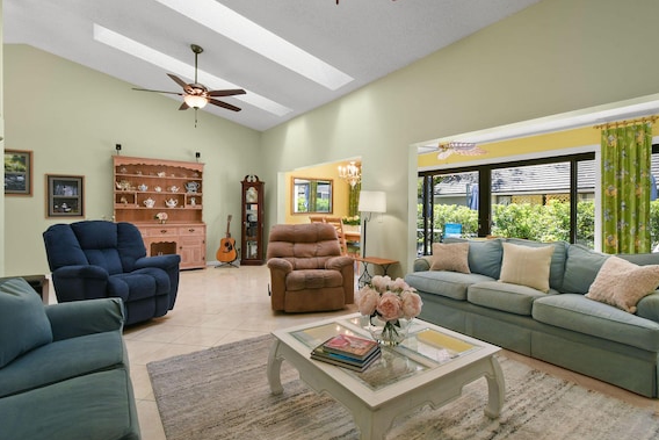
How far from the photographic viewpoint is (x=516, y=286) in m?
3.06

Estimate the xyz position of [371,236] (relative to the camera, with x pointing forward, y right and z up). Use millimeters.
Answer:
(4838, 610, -229)

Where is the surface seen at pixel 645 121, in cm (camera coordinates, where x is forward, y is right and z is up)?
(419, 402, 126)

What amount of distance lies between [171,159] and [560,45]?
6.34m

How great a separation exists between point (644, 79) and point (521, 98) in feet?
2.81

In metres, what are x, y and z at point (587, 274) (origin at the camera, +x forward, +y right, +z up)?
(2.89, 2.23, -0.47)

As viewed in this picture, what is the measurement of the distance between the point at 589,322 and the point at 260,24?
4050mm

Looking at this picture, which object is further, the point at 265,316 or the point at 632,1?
the point at 265,316

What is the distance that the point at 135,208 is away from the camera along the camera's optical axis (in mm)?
6207

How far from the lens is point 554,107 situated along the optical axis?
2.88m

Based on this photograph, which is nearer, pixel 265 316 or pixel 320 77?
pixel 265 316

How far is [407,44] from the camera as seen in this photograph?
362 cm

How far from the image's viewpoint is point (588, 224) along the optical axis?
5.13 metres

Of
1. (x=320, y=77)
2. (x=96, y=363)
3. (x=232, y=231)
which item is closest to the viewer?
(x=96, y=363)

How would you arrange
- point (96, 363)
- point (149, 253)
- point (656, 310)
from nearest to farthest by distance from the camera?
point (96, 363)
point (656, 310)
point (149, 253)

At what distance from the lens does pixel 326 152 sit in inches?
219

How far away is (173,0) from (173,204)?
389cm

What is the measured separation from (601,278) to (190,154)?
22.0 feet

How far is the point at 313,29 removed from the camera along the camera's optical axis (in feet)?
11.6

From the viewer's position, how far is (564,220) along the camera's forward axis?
5.39m

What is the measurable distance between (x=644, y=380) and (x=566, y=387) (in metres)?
0.45

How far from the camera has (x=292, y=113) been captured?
6.15m

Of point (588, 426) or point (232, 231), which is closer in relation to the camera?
point (588, 426)
